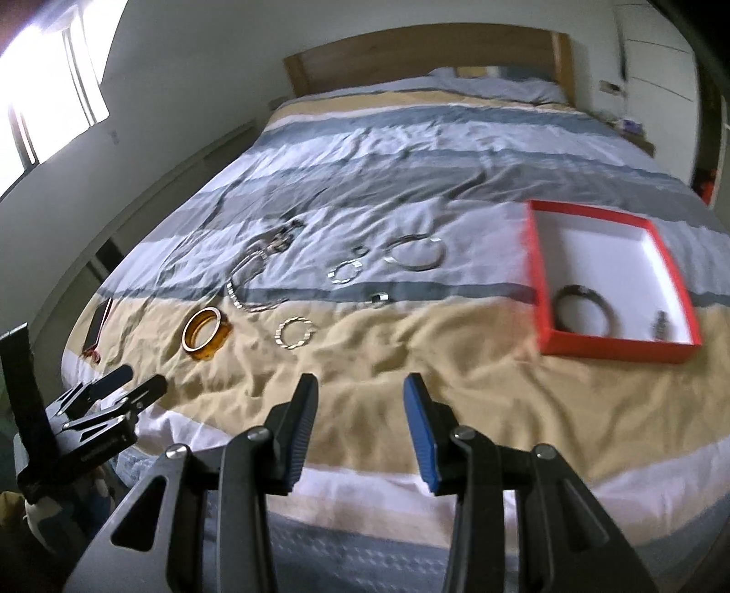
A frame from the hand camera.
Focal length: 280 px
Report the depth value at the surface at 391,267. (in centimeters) Approximately 32.5 centimeters.
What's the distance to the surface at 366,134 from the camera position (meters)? Approximately 0.767 meters.
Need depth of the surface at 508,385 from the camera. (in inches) Approximately 7.8 inches.
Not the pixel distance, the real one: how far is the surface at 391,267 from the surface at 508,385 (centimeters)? Approximately 18.8 centimeters.
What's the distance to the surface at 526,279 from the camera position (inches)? Approximately 10.4 inches.
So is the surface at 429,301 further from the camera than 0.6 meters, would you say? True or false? False.
